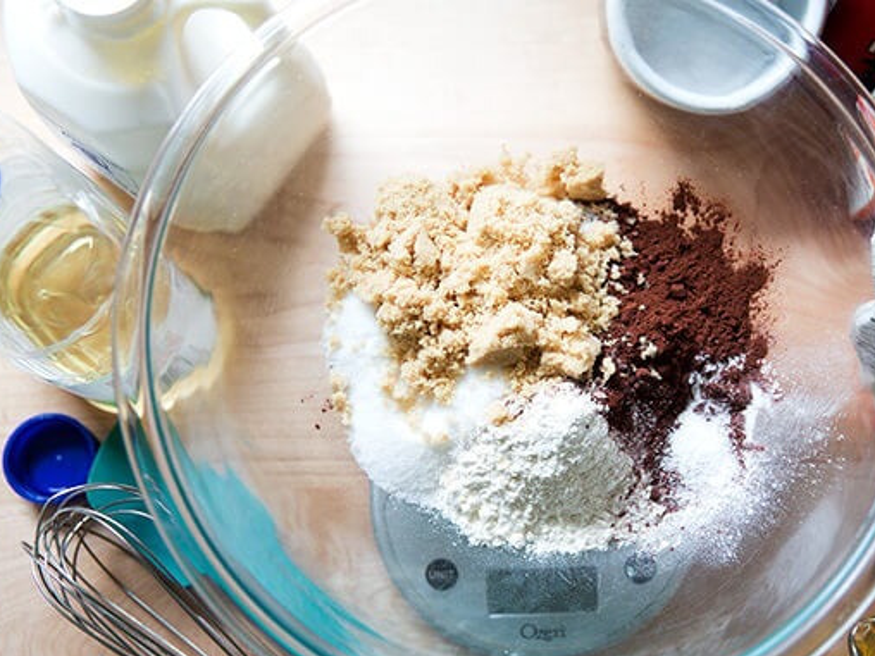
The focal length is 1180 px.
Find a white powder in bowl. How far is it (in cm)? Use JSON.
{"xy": [543, 479], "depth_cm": 43.2}
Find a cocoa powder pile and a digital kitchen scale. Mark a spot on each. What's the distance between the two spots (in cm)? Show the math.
Cocoa powder pile: at (681, 326), depth ~ 44.8 cm
Digital kitchen scale: at (517, 587), depth ~ 45.0 cm
Difference across the image ~ 11.8 cm
Depth difference = 45.0 - 44.8 = 0.2 cm
Distance = sqrt(difference across the image**2 + depth difference**2) = sqrt(11.8**2 + 0.2**2) = 11.8 cm
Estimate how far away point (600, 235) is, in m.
0.45
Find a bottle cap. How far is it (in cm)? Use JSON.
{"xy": [49, 457], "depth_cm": 47.7}
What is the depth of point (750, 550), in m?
0.44
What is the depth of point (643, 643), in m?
0.44
